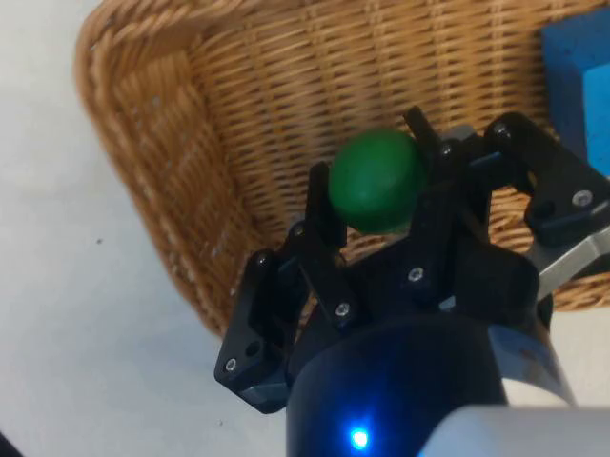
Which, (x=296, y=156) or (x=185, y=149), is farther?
(x=296, y=156)

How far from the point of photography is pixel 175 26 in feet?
0.705

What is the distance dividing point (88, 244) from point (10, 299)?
0.077m

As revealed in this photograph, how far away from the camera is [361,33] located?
261mm

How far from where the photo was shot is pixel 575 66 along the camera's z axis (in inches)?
8.77

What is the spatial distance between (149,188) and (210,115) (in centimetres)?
5.4

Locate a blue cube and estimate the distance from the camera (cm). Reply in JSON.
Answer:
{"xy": [581, 86], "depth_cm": 21.9}

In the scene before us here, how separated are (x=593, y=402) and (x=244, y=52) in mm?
350

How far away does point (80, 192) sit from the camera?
328 millimetres

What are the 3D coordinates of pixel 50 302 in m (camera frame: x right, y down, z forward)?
(-0.166, 0.041, 0.380)

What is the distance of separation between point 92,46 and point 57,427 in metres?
0.356

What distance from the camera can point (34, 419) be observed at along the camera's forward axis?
0.458 metres

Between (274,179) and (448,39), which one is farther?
(274,179)

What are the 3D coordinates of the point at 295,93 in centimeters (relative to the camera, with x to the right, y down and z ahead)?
(-0.5, -6.9, 27.7)

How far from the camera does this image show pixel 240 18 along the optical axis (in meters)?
0.256

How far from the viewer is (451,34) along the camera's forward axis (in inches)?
10.25

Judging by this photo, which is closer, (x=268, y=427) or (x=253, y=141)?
(x=253, y=141)

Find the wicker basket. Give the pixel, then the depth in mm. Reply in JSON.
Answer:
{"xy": [144, 143], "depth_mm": 245}

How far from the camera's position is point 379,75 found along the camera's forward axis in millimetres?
271

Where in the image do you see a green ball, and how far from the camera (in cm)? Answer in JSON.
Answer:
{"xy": [377, 179], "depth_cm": 19.5}
